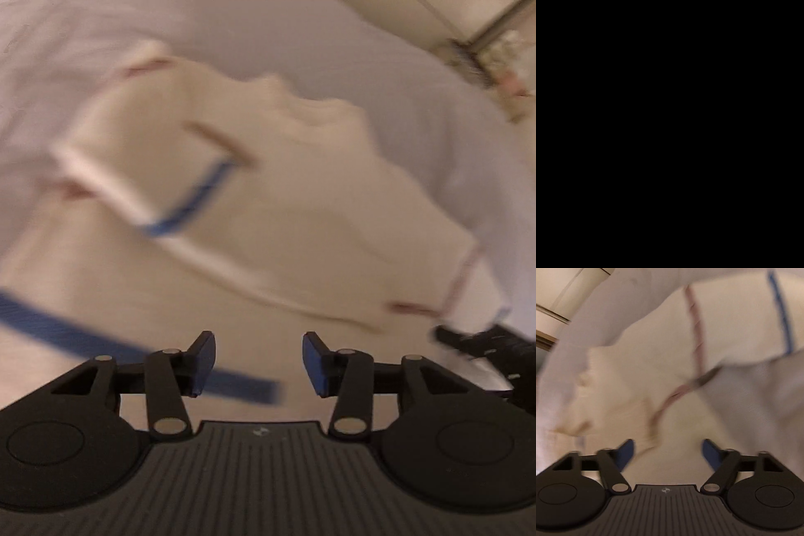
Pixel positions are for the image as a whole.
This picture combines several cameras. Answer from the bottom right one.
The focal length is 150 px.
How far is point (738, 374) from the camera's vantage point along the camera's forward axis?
0.18m

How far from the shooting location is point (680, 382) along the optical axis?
0.20m

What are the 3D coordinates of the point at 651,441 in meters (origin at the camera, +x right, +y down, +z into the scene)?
(-0.026, 0.057, 0.212)

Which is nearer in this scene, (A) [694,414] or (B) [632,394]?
(A) [694,414]

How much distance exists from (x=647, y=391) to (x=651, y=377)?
2.1 cm

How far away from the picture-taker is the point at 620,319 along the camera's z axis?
33.4 cm

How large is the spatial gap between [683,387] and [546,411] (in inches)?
25.73

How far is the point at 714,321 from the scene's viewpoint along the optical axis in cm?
19.3

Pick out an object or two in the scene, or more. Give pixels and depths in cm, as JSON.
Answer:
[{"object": "ribbed black plate", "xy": [666, 509], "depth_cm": 4.4}]

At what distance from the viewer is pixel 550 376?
62.7 centimetres

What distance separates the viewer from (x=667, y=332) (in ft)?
0.73

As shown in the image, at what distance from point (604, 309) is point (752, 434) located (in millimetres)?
545

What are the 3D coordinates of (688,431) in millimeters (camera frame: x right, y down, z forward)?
(23, 35, 180)

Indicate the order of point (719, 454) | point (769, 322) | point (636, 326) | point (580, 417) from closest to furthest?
1. point (719, 454)
2. point (769, 322)
3. point (636, 326)
4. point (580, 417)

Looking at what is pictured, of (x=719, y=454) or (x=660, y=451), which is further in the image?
(x=660, y=451)

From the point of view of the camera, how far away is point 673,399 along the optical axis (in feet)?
0.68

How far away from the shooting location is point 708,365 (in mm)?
200

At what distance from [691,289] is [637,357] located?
151mm
